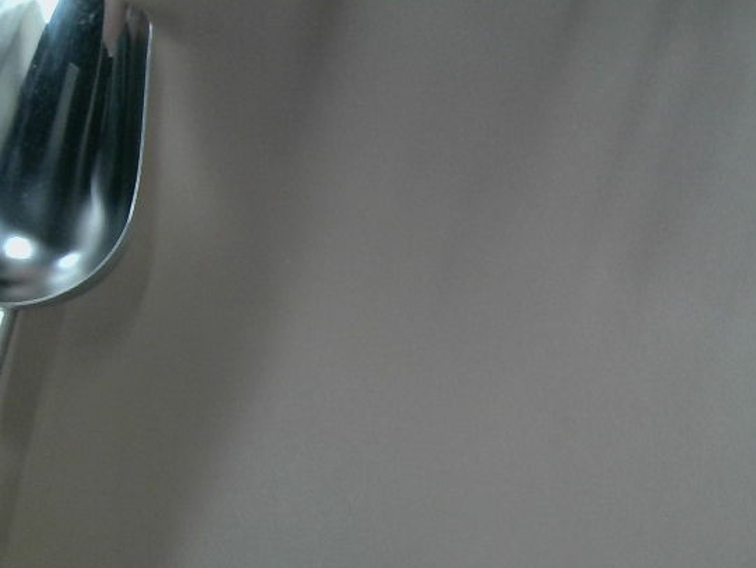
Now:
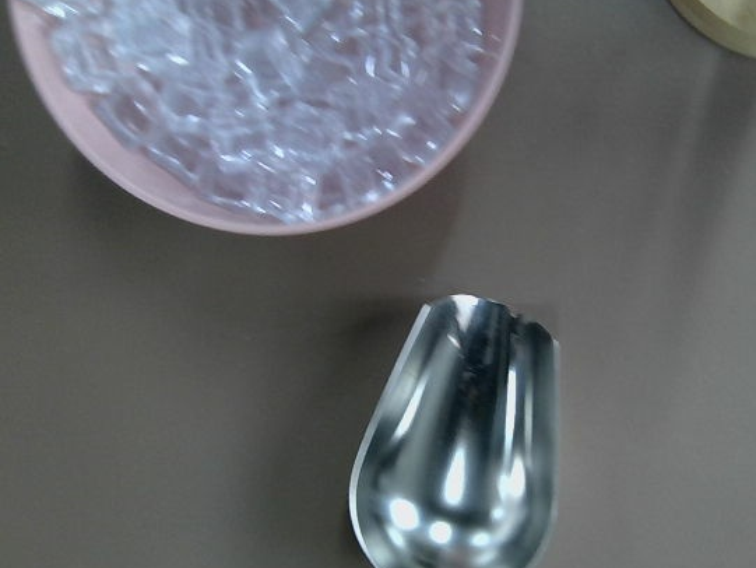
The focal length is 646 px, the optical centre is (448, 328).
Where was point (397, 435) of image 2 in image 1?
out of view
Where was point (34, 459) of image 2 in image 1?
out of view
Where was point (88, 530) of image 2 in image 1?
out of view
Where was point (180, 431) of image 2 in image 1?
out of view
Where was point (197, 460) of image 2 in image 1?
out of view
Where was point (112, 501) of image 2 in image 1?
out of view
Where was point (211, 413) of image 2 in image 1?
out of view
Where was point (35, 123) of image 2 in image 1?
out of view
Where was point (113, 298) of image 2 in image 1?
out of view
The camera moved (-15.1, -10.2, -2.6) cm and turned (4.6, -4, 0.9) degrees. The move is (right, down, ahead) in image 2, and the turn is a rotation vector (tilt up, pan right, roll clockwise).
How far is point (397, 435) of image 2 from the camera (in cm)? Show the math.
In image 1: out of view, so can't triangulate
Depth by eye ≈ 30.2 cm
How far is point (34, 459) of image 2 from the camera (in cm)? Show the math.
In image 1: out of view, so can't triangulate
Depth by eye ≈ 34.5 cm
